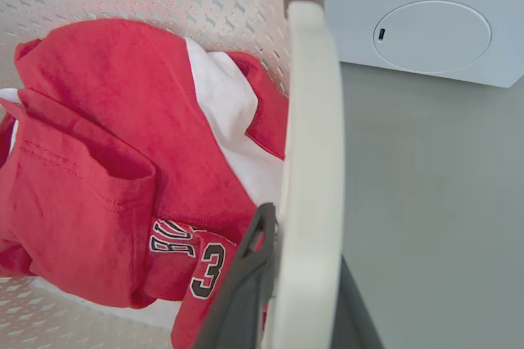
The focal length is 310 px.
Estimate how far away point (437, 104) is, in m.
0.39
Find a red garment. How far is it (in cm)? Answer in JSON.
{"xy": [119, 208], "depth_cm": 15.6}
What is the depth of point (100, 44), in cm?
17.6
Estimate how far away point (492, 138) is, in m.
0.36
